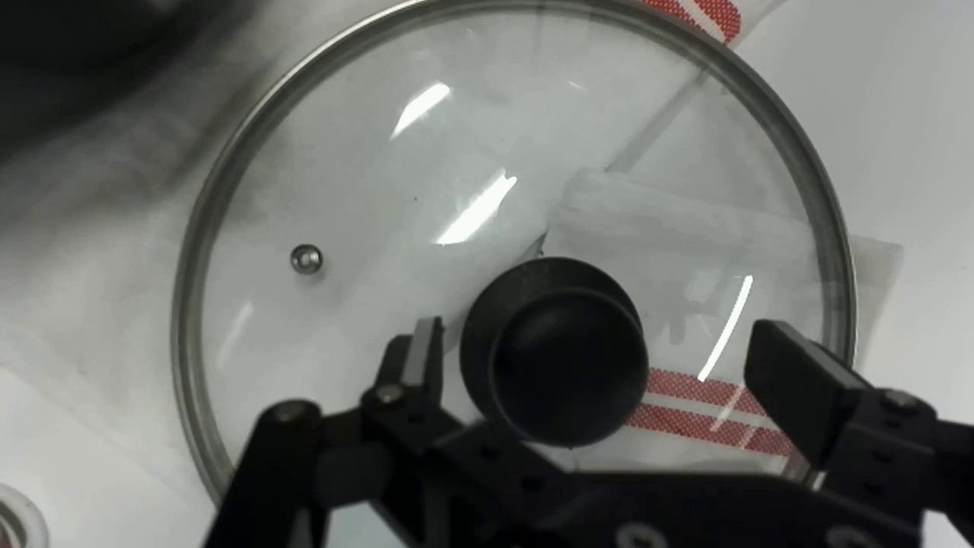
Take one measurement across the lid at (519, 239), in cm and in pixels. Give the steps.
Actual span ≈ 24.5 cm
Edge pixels: (182, 253), (843, 226)
Span in pixels = √((843 - 182)² + (253 - 226)²) = 662 px
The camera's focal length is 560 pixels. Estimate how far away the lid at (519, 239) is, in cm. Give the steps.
Distance from the camera = focal length × actual span / span in pixels = 560 × 24.5 / 662 = 20.7 cm
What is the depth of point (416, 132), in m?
0.202
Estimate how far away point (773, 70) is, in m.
0.223
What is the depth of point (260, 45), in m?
0.194
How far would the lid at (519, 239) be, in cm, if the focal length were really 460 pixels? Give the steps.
Distance from the camera = focal length × actual span / span in pixels = 460 × 24.5 / 662 = 17.0 cm
